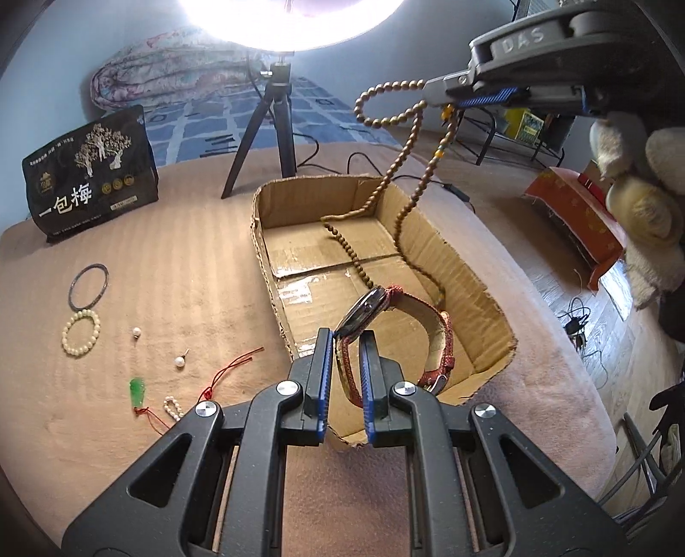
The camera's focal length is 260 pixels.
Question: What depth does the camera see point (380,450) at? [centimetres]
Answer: Point (380,450) sits about 17.5 cm away.

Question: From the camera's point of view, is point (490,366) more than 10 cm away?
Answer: yes

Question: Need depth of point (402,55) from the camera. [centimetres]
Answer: That's 127.8 cm.

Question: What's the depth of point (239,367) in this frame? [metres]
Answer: It's about 0.201 m away.

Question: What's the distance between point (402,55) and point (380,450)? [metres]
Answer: I get 1.939 m.

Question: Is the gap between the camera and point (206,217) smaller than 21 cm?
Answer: no

